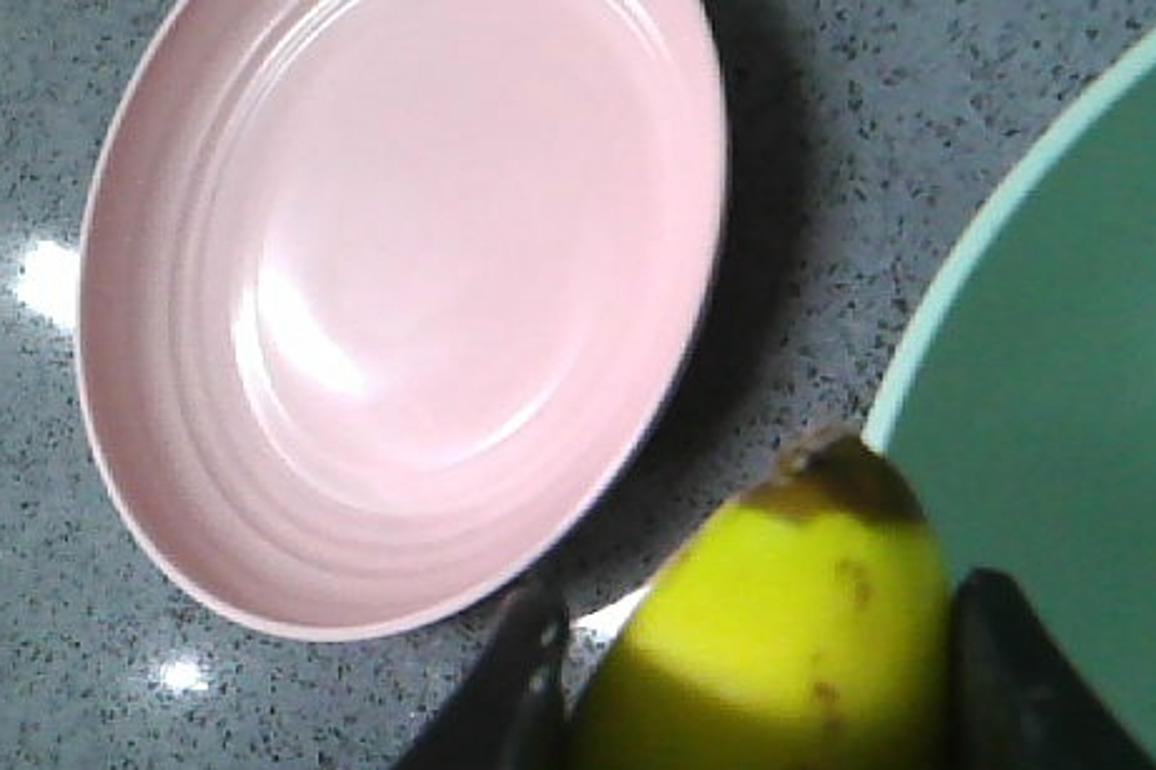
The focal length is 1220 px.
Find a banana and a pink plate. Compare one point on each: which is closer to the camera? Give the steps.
Banana: at (758, 726), depth ≈ 8.7 cm
Pink plate: at (402, 229), depth ≈ 31.2 cm
Compare the depths: 8.7 < 31.2
Closer to the camera: banana
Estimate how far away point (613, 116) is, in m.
0.289
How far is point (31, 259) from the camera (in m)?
0.381
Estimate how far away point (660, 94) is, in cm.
28.0
